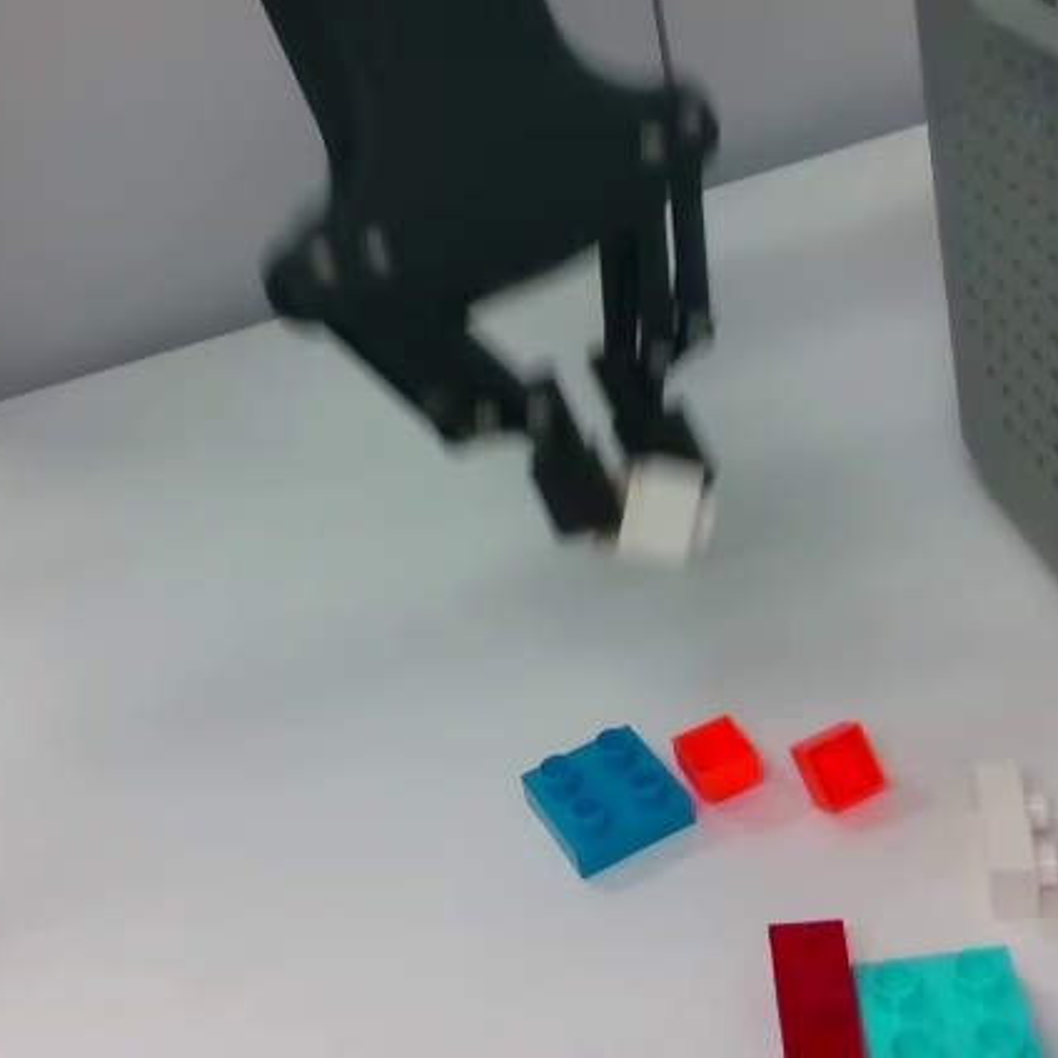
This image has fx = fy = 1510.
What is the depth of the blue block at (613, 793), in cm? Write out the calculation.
Physical size ≈ 3.2 cm
Endpoints: (547, 828), (665, 767)
Size in the image = √((665 − 547)² + (828 − 767)²) = 133 px
Distance from the camera = focal length × physical size / size in the image = 1510 × 3.2 / 133 = 36.3 cm
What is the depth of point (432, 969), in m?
0.351
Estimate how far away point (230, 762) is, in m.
0.429
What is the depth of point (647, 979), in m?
0.333
